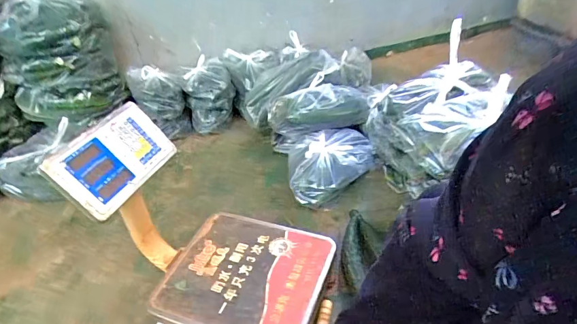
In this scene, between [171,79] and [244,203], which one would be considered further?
[171,79]

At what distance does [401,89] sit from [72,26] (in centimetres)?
97.3

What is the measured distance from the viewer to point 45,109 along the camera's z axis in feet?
4.24

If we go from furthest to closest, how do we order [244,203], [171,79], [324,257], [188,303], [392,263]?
[171,79]
[244,203]
[324,257]
[188,303]
[392,263]

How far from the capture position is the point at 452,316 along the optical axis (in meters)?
0.37

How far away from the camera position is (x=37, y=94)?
126.1 cm

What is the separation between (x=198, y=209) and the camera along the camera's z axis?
114.4 centimetres

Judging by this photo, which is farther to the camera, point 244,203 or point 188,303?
point 244,203

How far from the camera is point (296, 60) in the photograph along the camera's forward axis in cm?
135.4

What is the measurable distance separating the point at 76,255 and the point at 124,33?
0.84 m

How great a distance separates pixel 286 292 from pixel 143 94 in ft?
2.68

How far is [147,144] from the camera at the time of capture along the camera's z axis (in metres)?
0.81

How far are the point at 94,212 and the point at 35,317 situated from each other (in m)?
0.42

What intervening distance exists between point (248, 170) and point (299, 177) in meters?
0.28

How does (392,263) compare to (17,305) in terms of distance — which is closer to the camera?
(392,263)

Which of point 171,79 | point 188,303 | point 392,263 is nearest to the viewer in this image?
point 392,263

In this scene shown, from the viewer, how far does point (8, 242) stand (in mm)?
1067

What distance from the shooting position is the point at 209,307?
0.77m

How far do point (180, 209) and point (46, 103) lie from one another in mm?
604

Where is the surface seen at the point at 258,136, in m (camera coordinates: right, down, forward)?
(-0.107, -0.092, 1.381)

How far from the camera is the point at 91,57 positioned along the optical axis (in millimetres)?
1255

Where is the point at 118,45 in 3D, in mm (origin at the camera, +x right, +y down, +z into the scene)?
(-667, -456, 1506)

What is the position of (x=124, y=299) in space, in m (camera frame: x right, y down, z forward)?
(-0.386, 0.322, 0.900)
